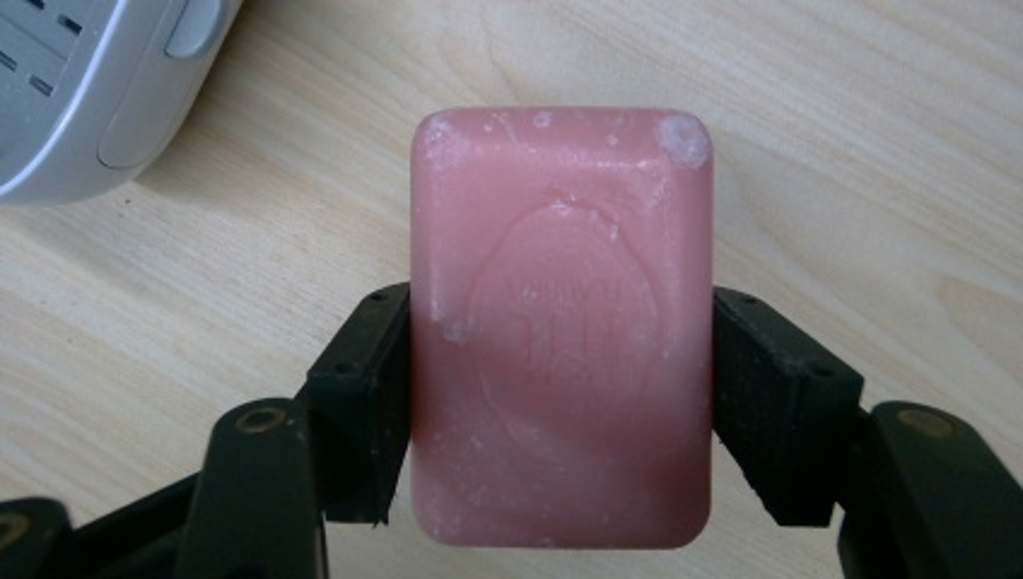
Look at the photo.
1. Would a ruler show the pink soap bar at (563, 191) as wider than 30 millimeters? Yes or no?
yes
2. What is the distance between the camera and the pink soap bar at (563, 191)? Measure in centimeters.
8.2 centimeters
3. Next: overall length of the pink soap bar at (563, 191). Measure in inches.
2.8 inches
